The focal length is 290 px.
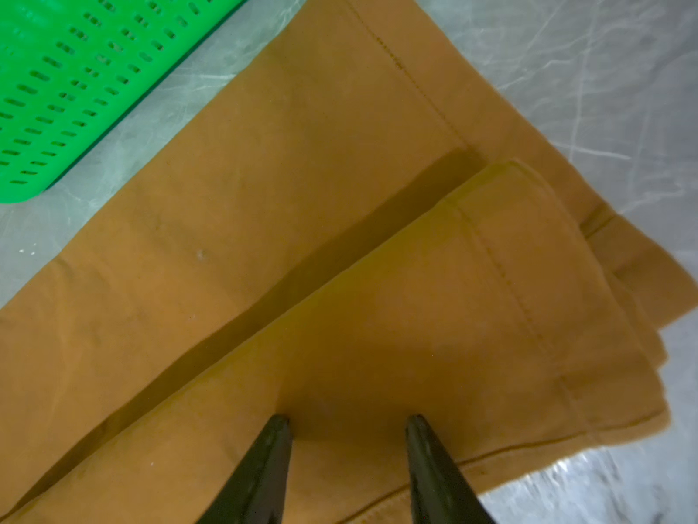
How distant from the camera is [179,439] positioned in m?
0.108

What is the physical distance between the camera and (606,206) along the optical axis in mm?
105

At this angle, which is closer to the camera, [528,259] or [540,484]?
[528,259]

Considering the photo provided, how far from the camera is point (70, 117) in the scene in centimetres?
13.2

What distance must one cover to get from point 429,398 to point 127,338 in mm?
145

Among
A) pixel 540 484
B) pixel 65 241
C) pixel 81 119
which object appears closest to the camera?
pixel 540 484

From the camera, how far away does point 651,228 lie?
11.1 cm

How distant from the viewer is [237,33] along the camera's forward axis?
145 mm

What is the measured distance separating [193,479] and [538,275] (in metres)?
0.137

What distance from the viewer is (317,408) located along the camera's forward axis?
0.326ft

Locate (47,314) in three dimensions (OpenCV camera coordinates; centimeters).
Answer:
(-16.5, 2.7, 15.5)

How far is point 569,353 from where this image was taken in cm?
8.9

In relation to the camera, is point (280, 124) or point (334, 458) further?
point (280, 124)

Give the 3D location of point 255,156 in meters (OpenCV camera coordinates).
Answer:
(-0.044, -0.046, 0.135)

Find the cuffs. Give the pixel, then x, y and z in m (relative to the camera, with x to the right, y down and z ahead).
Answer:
[547, 295], at (0.058, 0.009, 0.089)

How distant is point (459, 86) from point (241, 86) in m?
0.098

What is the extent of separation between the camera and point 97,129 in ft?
0.477

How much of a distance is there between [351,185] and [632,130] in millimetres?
107
